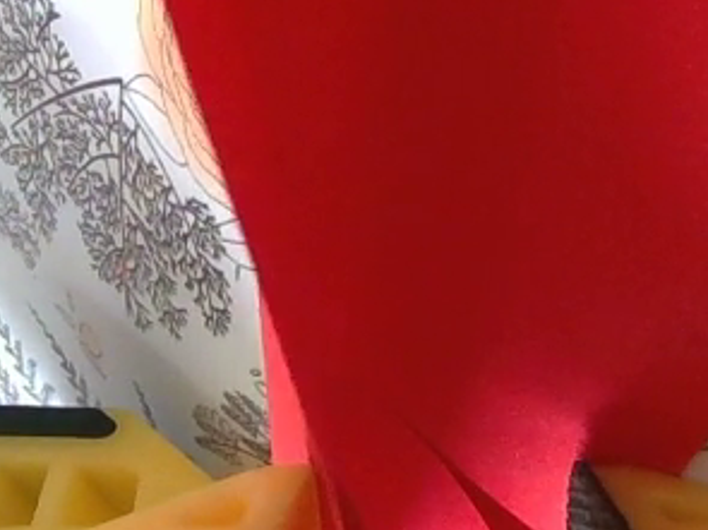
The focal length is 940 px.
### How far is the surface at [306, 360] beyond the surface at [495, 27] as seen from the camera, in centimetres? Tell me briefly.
Just about 3.0 cm.

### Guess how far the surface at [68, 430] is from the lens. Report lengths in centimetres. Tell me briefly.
It's roughly 15.4 cm from the lens.

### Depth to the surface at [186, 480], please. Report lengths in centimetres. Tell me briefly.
About 14.6 cm from the camera.

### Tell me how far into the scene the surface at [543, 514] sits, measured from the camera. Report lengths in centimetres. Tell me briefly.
Estimated at 9.7 cm.

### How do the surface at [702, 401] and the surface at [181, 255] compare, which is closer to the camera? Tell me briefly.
That's the surface at [702, 401].

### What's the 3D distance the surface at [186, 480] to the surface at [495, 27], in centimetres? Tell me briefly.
I'd say 9.6 cm.

